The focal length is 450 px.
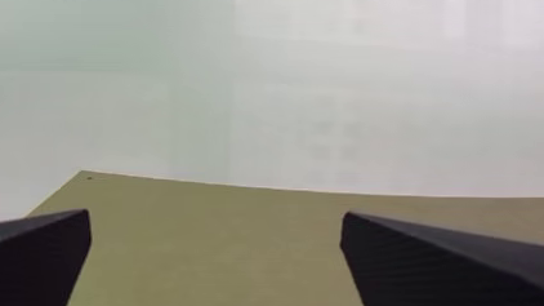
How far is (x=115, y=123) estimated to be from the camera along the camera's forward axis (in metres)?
0.576

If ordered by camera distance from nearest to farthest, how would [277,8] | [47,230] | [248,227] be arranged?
1. [47,230]
2. [248,227]
3. [277,8]

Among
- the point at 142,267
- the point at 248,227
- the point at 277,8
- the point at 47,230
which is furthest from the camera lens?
the point at 277,8

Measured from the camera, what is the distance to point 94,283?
336mm

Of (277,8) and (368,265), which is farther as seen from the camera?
(277,8)

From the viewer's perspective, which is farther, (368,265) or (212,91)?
(212,91)

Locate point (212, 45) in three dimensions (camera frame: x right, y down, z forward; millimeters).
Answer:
(-75, -136, 552)

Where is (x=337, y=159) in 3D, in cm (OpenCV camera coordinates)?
(8.7, 0.9, 59.3)

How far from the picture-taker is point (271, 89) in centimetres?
56.8

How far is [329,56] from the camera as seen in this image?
21.99 inches

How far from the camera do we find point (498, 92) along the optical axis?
0.575 m

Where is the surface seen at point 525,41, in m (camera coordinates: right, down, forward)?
(0.372, -0.148, 0.557)

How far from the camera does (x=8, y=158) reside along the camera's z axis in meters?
0.589

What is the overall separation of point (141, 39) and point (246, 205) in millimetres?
252

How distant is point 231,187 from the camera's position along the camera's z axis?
577 mm

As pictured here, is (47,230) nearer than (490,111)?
Yes

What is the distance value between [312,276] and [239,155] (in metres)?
0.245

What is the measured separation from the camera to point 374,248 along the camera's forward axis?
96 mm

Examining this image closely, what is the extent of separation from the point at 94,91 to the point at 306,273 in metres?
0.372

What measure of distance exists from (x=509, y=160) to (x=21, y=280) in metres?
0.666

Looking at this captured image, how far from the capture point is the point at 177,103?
571 millimetres

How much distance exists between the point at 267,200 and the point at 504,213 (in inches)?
12.47

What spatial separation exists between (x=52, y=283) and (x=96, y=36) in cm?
52.9
